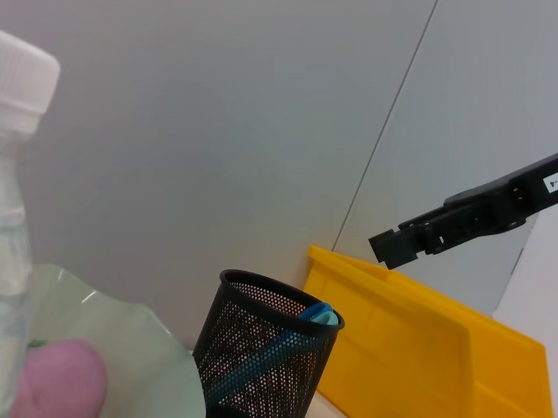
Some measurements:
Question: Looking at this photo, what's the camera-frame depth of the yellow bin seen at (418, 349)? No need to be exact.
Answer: 42 centimetres.

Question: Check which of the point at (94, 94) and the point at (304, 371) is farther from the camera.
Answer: The point at (94, 94).

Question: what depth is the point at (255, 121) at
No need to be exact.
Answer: 45 centimetres.

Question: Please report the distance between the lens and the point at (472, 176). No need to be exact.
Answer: 66 centimetres.

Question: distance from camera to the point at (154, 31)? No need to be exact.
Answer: 38 centimetres.

